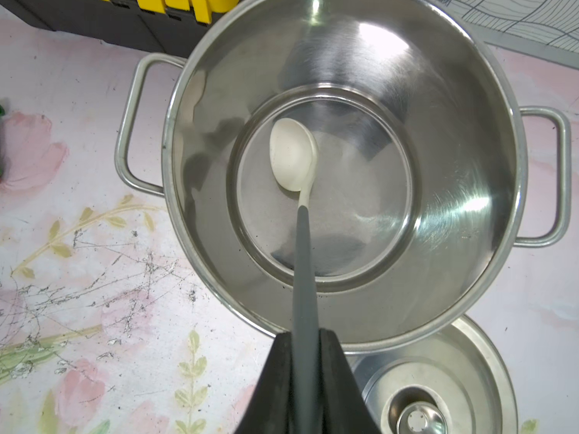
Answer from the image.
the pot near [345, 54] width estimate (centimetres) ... 26.3
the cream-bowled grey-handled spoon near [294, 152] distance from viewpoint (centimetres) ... 29.1
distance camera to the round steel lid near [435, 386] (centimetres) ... 31.5
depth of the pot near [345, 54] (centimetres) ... 28.2
